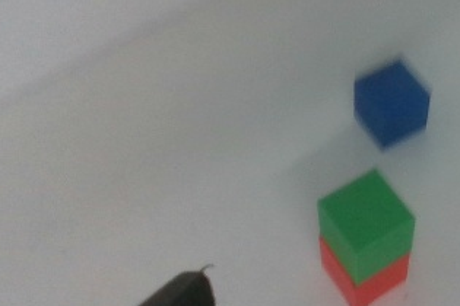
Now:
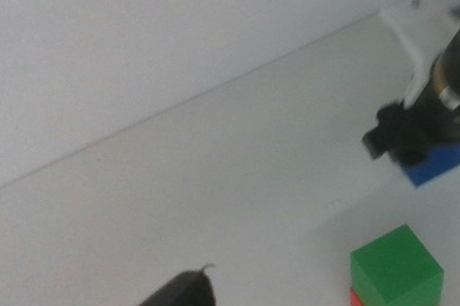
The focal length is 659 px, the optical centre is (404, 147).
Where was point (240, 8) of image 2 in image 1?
out of view
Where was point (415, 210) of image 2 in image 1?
[385, 151]
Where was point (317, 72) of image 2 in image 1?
[279, 4]
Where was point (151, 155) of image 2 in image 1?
[102, 96]
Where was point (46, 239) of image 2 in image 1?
out of view
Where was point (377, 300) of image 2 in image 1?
[346, 249]
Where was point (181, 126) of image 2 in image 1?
[134, 64]
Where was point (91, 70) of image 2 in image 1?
[29, 4]
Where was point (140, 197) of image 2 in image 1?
[93, 141]
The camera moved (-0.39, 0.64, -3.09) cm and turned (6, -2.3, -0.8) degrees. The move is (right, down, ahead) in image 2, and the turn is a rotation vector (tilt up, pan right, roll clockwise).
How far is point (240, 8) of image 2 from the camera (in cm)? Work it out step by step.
In image 1: out of view, so can't triangulate
Estimated depth ≈ 70.0 cm
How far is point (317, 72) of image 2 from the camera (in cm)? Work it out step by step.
In image 1: (279, 4)
Lens distortion: small
Without the rotation = (279, 4) rotated by (-6, 2.3, 0.8) degrees = (310, 74)
Shift in x = 310 − 317 = -7 px, too small to triangulate
Estimated depth ≈ 75.5 cm
